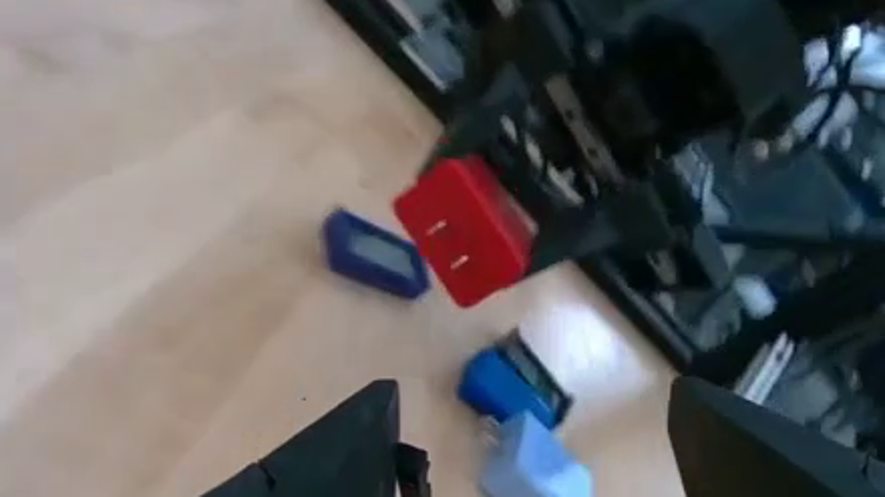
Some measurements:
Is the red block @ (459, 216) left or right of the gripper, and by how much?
1.5 cm left
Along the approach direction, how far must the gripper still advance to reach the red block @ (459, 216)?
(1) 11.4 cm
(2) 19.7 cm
(1)
